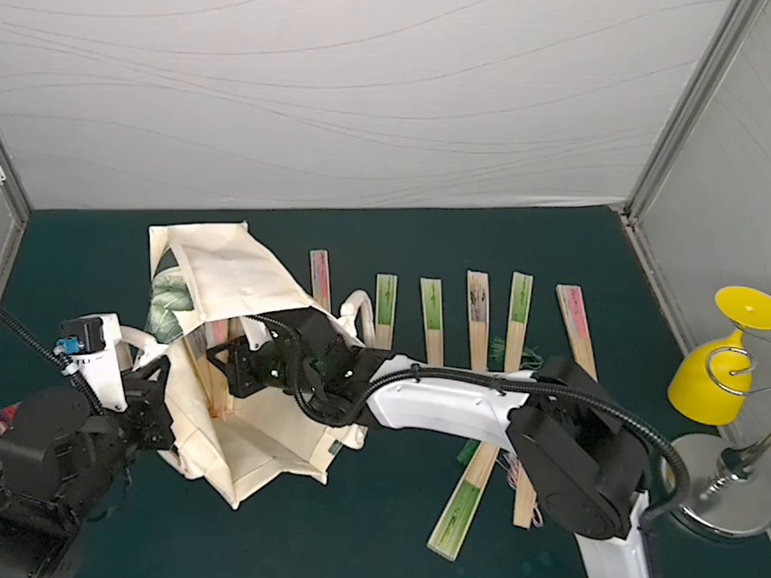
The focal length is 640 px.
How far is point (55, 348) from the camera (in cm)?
56.5
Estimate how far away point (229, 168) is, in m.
1.22
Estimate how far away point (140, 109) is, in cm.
108.5
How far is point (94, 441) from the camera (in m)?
0.53
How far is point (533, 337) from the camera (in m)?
1.06
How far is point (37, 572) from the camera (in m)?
0.47
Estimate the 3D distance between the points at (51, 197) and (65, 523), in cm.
86.2
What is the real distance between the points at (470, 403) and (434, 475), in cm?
37.0
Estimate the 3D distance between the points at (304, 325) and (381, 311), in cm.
41.6
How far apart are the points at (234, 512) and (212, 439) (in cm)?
8.0
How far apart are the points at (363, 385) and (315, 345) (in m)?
0.07
